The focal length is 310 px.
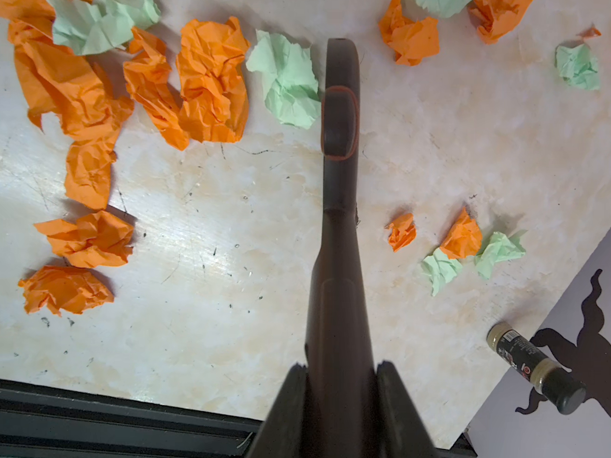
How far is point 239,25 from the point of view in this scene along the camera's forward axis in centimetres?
19.1

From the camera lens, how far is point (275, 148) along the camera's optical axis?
24.5cm

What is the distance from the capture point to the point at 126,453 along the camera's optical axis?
321 mm

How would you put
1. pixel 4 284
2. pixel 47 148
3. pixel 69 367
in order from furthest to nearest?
pixel 69 367
pixel 4 284
pixel 47 148

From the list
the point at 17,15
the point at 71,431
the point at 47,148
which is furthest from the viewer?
the point at 71,431

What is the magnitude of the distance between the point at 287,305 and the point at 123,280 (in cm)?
13.2

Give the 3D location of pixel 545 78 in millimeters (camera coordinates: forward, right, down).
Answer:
(284, 247, -144)

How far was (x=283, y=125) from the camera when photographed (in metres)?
0.24

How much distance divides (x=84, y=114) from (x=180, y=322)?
0.16 m

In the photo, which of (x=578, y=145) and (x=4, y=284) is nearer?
(x=4, y=284)

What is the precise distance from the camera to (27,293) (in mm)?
230

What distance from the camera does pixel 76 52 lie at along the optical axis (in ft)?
0.59

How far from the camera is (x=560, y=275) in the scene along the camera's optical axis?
1.369 feet

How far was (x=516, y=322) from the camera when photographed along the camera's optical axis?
16.83 inches

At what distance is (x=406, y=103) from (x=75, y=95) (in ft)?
0.74

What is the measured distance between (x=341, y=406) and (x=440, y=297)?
325 millimetres

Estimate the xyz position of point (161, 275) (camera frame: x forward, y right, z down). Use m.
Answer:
(0.262, -0.109, 0.032)

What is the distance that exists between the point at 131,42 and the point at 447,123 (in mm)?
250

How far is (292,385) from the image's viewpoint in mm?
86

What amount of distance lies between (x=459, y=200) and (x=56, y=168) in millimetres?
334

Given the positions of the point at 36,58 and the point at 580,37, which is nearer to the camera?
the point at 36,58

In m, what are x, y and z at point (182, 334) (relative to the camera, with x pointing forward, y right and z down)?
(0.288, -0.102, 0.082)

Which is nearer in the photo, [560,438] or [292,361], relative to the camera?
[292,361]
